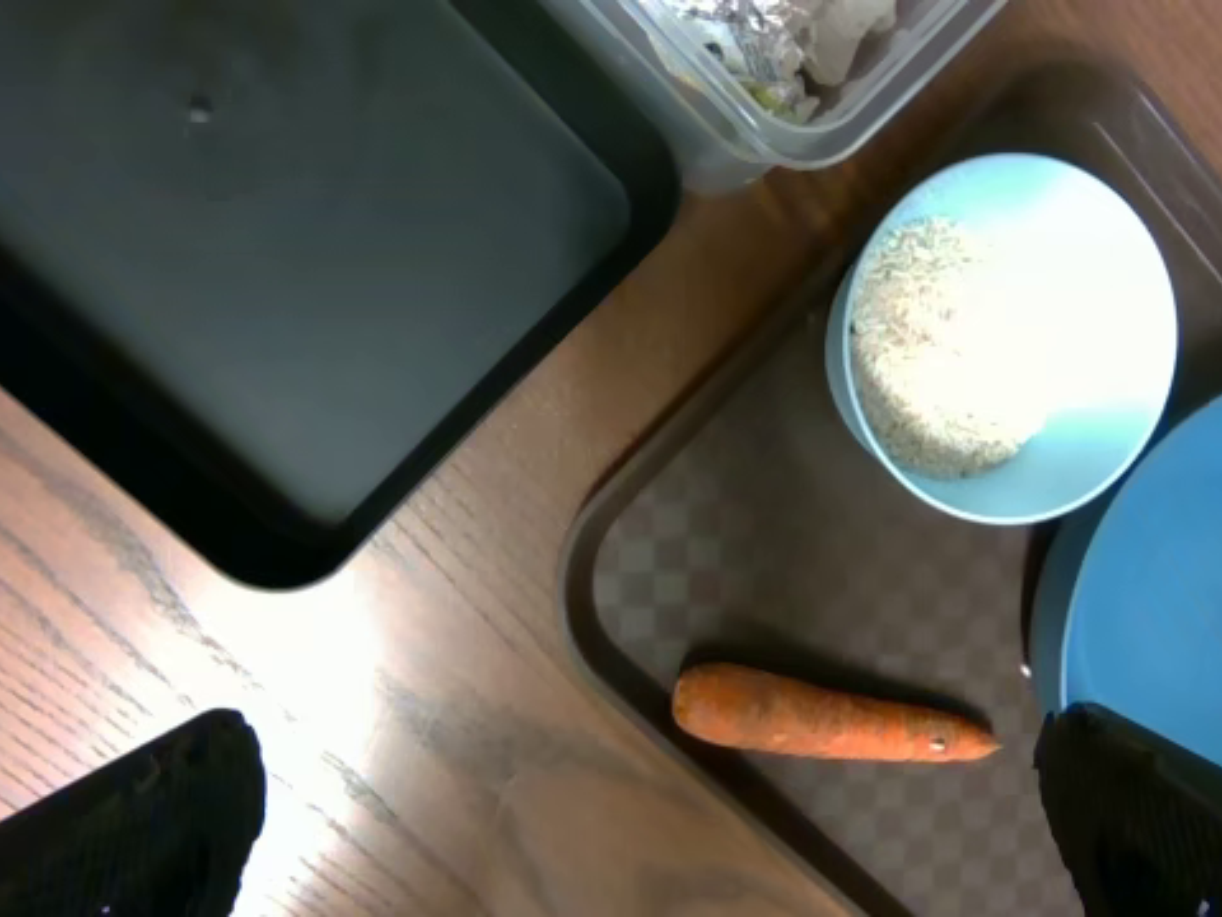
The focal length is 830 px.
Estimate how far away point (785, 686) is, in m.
0.29
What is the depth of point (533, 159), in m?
0.28
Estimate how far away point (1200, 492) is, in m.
0.34
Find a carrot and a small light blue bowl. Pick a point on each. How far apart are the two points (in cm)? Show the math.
Carrot: at (744, 709), depth ≈ 28.0 cm
Small light blue bowl: at (1065, 238), depth ≈ 28.8 cm
Offset across the image ≈ 19.8 cm
Depth offset = 28.8 - 28.0 = 0.8 cm
Straight-line distance = √(offset across the image² + depth offset²) = √(19.8² + 0.8²) = 19.8 cm
